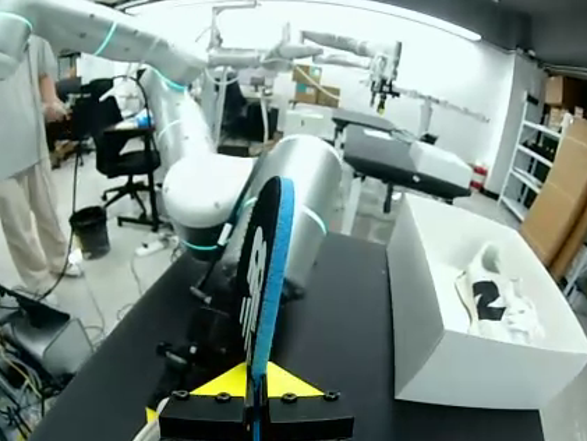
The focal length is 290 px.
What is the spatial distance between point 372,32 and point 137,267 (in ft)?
14.076

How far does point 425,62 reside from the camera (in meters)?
3.662

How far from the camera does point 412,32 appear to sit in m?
3.503

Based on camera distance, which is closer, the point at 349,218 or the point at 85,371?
the point at 85,371

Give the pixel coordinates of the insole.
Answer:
(265, 265)

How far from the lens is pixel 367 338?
0.411m

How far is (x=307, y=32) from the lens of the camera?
46.53 inches

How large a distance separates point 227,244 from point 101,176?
10.902 feet

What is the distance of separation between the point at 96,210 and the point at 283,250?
196.7 centimetres

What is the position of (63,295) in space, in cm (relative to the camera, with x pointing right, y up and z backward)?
(-129.1, -38.5, -125.6)

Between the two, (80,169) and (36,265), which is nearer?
(36,265)

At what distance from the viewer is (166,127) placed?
0.495 m

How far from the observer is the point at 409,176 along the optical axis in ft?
4.593

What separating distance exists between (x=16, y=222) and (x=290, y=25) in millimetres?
1572

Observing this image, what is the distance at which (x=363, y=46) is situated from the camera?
126.8 cm

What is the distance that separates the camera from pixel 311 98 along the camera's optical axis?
3892 mm

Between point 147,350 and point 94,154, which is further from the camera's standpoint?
point 94,154

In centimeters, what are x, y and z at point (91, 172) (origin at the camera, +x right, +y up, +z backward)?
(-239.8, 66.6, -293.8)
